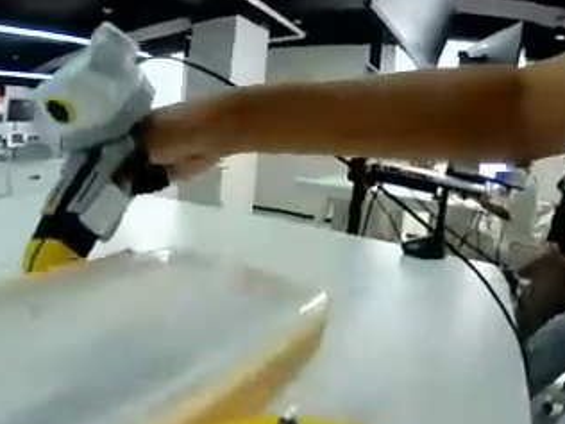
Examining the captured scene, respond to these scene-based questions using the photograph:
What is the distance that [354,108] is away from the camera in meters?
0.271

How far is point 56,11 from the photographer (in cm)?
357.4

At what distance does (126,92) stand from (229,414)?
0.688 ft

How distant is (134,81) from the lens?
0.237 m

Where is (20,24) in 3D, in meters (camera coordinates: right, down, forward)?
(-3.405, -2.552, 3.592)

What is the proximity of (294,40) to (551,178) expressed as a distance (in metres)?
4.059

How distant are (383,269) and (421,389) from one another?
321 millimetres

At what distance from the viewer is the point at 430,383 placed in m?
0.250

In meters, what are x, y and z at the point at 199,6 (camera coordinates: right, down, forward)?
(-1.023, -2.575, 4.112)

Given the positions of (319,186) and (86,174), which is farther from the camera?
(319,186)

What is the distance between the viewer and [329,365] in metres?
0.271

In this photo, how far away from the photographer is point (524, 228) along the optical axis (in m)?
2.149

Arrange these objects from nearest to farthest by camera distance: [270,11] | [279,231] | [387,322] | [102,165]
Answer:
[102,165]
[387,322]
[279,231]
[270,11]

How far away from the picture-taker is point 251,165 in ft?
16.395

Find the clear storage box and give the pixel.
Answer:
(108,369)

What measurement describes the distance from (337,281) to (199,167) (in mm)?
247

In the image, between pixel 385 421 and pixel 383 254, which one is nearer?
pixel 385 421

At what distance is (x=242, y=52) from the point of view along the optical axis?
14.780 feet
